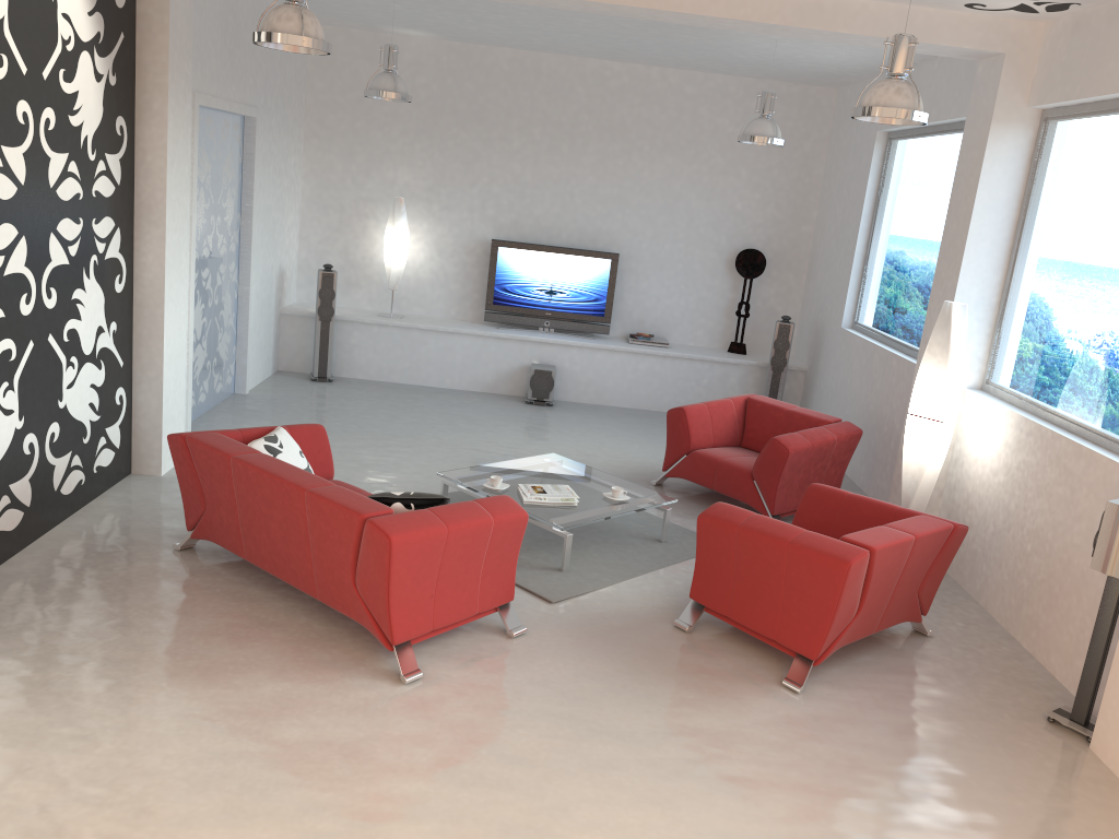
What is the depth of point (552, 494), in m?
6.104
